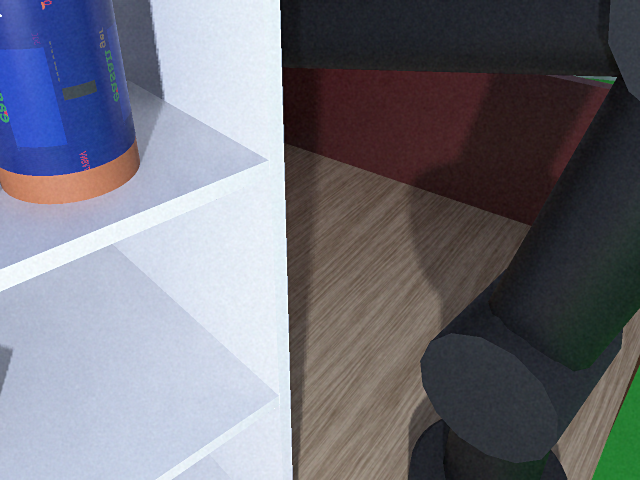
Question: Which is closest to the camera between the point at x=289, y=438 and the point at x=149, y=144?
Answer: The point at x=149, y=144 is closer.

Question: Which is closest to the camera between the point at x=626, y=289 and the point at x=425, y=449?
Answer: The point at x=626, y=289 is closer.

Question: Which is closest to the camera between the point at x=151, y=339 and the point at x=428, y=470?
Answer: The point at x=151, y=339 is closer.

